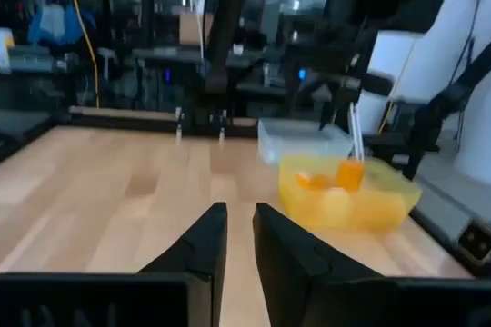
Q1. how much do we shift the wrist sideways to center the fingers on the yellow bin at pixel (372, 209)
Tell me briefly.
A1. I'd say 21.4 cm to the right.

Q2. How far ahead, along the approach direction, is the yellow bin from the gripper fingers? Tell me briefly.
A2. 27.6 cm ahead.

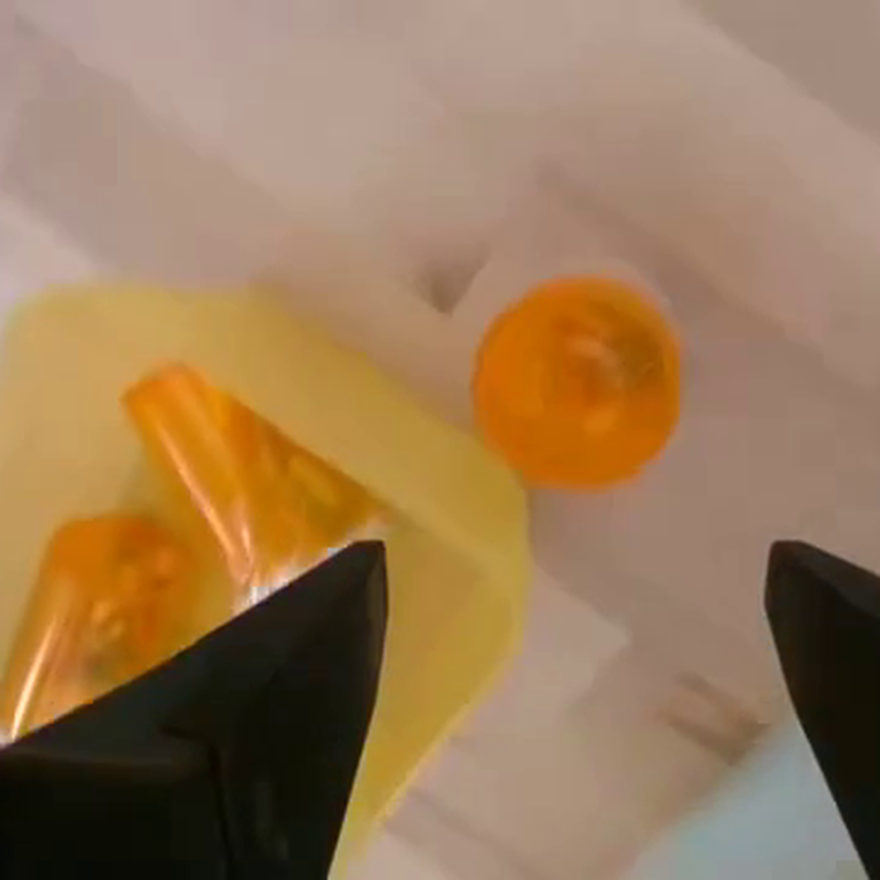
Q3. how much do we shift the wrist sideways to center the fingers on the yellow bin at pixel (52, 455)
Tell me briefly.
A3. I'd say 12.8 cm to the left.

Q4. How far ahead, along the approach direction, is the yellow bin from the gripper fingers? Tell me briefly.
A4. 8.8 cm ahead.

